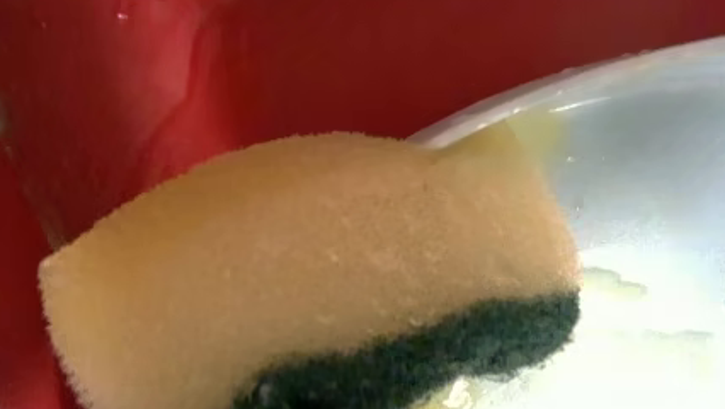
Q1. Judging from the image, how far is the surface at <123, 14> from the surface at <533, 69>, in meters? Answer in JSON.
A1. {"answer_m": 0.057}

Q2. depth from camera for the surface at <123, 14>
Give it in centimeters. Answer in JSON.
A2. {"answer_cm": 7.0}

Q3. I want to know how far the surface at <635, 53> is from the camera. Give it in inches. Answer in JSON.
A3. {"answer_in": 3.1}

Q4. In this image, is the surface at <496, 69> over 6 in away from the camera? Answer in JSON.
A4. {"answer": false}

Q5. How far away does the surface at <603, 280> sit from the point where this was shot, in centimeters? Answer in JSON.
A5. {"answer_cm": 9.7}

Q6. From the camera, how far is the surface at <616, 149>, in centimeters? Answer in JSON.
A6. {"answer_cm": 8.5}

